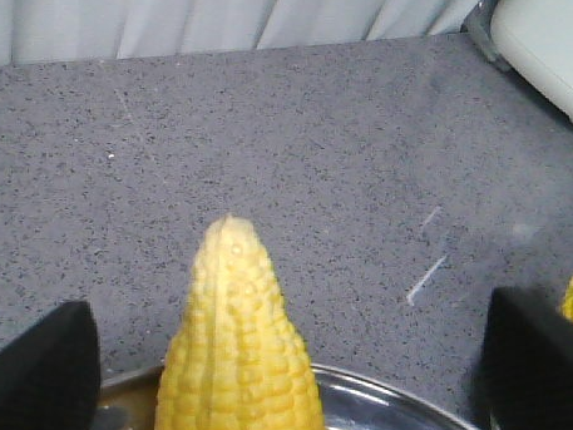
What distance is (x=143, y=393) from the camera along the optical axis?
17.7cm

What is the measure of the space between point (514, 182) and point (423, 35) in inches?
7.65

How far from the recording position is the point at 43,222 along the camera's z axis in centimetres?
34.5

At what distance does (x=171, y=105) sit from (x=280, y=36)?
0.436 ft

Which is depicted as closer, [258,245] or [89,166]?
[258,245]

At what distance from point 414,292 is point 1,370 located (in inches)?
13.38

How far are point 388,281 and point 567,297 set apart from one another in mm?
110

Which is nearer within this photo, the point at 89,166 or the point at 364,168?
the point at 89,166

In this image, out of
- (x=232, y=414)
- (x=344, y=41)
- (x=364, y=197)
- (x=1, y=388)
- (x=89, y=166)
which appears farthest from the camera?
(x=344, y=41)

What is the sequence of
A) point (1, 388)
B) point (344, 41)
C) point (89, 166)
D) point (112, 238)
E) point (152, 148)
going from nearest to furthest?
point (1, 388) < point (112, 238) < point (89, 166) < point (152, 148) < point (344, 41)

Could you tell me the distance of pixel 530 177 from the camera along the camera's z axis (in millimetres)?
538

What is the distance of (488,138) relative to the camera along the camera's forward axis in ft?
1.815

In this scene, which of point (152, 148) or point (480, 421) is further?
point (152, 148)

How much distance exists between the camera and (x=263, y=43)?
515 millimetres

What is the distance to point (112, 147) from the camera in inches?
15.52

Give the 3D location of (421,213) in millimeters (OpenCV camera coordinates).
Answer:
(100, -1, 459)

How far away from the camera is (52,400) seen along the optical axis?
0.101m

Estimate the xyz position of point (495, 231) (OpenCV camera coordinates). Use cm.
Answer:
(16.0, 1.2, 47.8)

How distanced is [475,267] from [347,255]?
101 mm

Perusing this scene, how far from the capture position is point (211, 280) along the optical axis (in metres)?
0.156

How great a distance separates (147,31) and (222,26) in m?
0.074

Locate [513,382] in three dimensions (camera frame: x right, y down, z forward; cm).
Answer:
(3.8, 2.8, 10.7)

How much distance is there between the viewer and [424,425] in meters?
0.203
